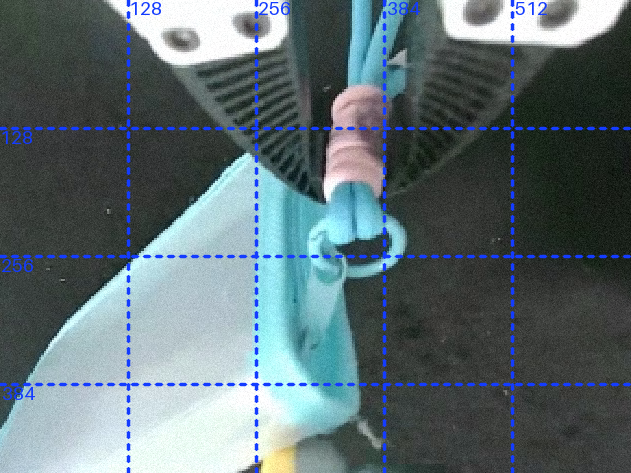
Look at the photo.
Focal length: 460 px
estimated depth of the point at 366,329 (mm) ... 217
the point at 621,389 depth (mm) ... 191
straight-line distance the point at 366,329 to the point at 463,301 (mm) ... 47
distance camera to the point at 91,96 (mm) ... 225
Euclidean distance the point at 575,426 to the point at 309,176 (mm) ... 177
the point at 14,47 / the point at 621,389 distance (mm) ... 325
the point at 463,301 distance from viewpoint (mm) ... 198
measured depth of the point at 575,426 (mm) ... 202
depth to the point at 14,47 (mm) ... 230
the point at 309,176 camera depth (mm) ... 117
